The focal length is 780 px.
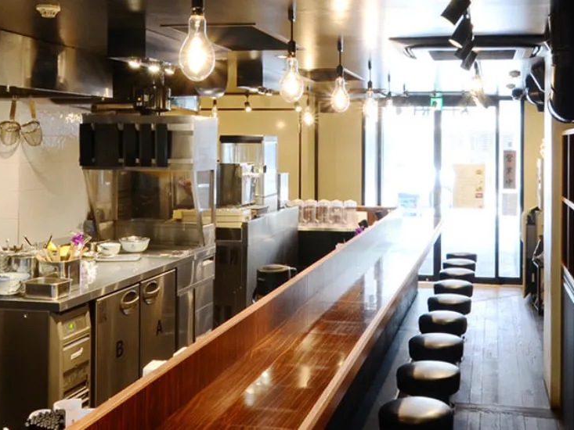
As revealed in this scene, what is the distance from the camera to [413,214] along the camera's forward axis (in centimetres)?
1066

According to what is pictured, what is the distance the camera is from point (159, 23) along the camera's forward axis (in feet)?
15.5

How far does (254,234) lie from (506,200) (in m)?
5.32

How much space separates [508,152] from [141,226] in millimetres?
6691

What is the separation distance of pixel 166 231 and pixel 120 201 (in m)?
0.54

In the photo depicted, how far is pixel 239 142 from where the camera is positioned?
9256mm

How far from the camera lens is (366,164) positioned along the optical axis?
40.1 ft

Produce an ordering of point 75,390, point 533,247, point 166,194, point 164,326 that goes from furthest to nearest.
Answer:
point 533,247, point 166,194, point 164,326, point 75,390

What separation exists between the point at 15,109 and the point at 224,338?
159 inches

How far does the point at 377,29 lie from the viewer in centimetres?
503

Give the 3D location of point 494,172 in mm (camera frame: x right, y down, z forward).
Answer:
(3157, -649, 11944)

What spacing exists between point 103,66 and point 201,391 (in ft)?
14.0

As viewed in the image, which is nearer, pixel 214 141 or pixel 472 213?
pixel 214 141

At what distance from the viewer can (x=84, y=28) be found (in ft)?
16.4

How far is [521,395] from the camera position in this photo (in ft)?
20.6

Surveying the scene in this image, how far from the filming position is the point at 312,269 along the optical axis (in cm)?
470

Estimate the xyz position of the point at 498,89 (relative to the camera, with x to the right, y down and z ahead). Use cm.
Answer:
(292, -174, 1084)

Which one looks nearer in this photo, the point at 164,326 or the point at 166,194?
the point at 164,326

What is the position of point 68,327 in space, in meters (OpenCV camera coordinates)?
(-1.30, 0.67, 4.62)

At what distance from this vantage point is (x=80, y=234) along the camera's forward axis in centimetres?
544

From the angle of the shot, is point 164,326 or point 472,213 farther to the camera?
point 472,213

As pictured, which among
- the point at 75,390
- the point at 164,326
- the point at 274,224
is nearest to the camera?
the point at 75,390

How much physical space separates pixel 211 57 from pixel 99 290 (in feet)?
7.16
